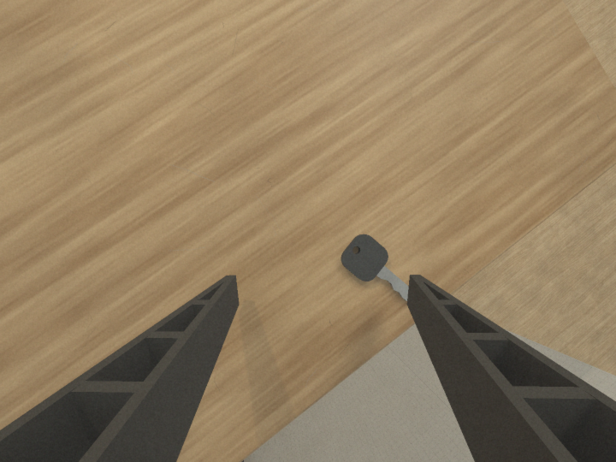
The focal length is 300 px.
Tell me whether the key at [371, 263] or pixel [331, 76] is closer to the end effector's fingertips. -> key at [371, 263]
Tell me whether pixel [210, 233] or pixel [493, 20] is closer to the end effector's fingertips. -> pixel [210, 233]
